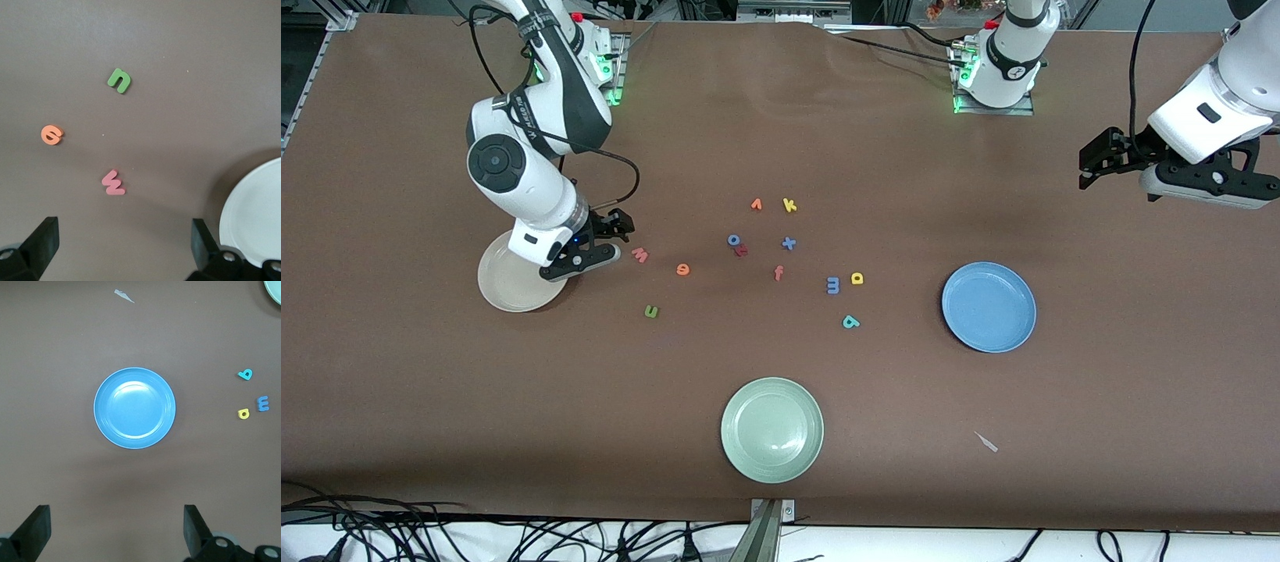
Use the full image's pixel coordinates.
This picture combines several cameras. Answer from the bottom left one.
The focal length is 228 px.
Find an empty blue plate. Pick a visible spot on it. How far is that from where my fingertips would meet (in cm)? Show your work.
Where the fingertips would meet: at (117, 509), depth ≈ 16.4 cm
Empty blue plate: at (135, 407), depth ≈ 56.6 cm
Ahead = object depth - fingertip depth = 56.6 - 16.4 = 40.2 cm
Right of the fingertips ≈ 2.0 cm
Down from the fingertips ≈ -10.3 cm
Straight-line distance = √(ahead² + right² + down²) = √(40.2² + 2.0² + (-10.3)²) = 41.5 cm
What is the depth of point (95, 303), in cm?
54.2
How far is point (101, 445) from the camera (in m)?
0.581
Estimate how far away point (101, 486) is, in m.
0.593
